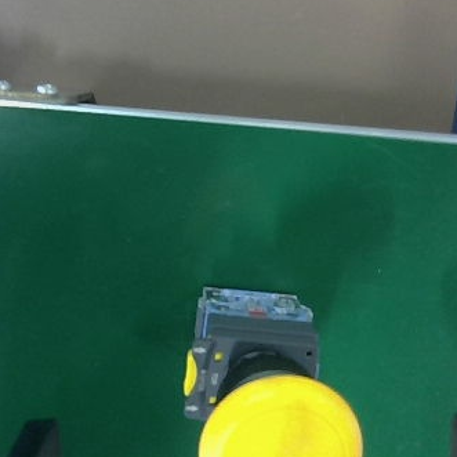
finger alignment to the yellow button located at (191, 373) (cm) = 1.5 left, 0.1 up
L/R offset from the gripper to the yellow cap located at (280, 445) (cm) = 0.7 right
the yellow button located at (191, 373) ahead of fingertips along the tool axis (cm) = 3.6
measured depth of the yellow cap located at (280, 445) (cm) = 15.2
